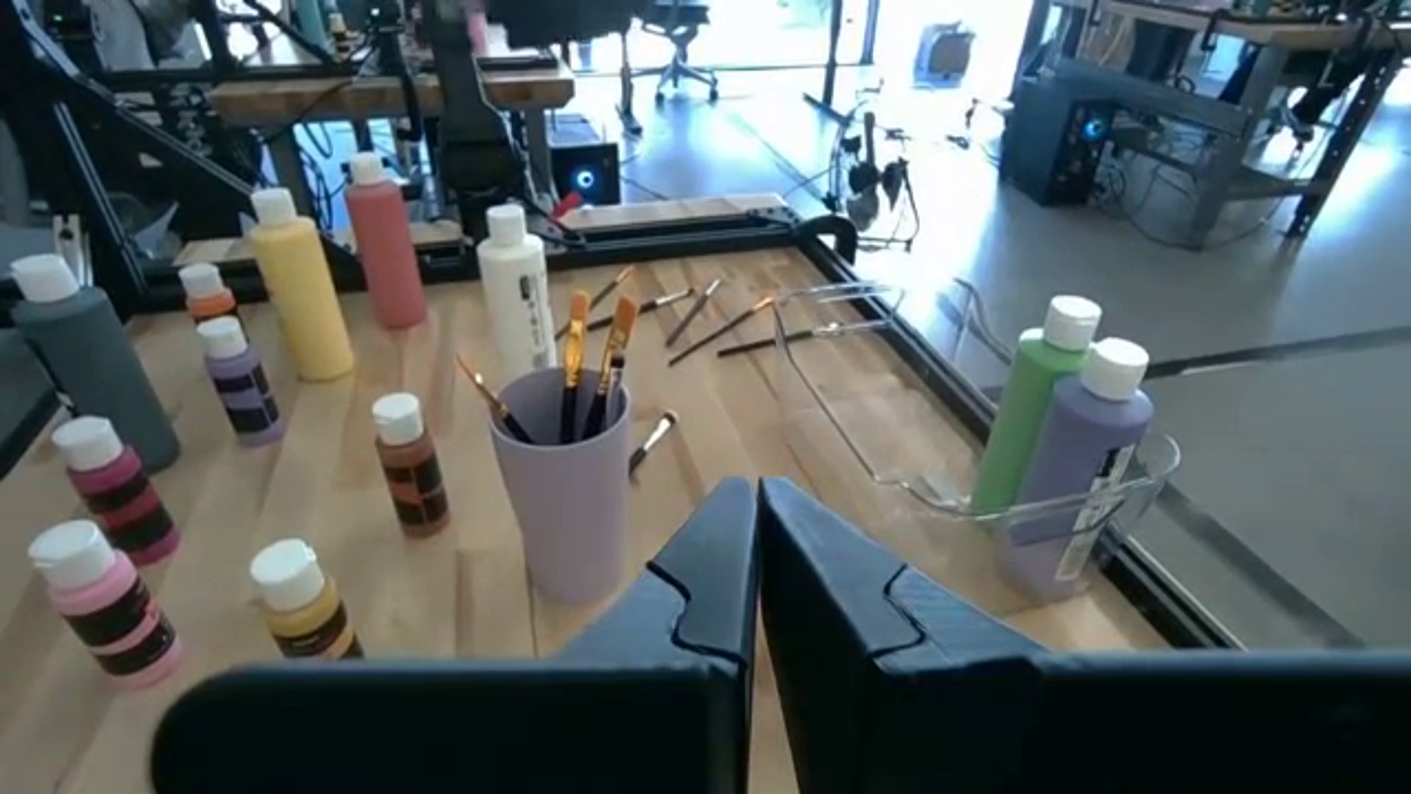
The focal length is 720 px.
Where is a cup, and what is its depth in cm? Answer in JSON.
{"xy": [565, 477], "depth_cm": 36.9}
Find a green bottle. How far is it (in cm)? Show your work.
Location: (1050, 353)
Endpoints: (998, 511), (1070, 295)
Size in the image = √((1070 − 998)² + (511 − 295)²) = 228 px
Actual size ≈ 14.0 cm
Depth = focal length × actual size / size in the image = 720 × 14.0 / 228 = 44.2 cm
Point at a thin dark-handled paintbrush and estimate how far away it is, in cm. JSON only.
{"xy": [508, 420], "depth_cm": 39.0}
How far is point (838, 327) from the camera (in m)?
0.712
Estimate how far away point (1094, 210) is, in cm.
330.3
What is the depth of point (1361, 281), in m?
2.721
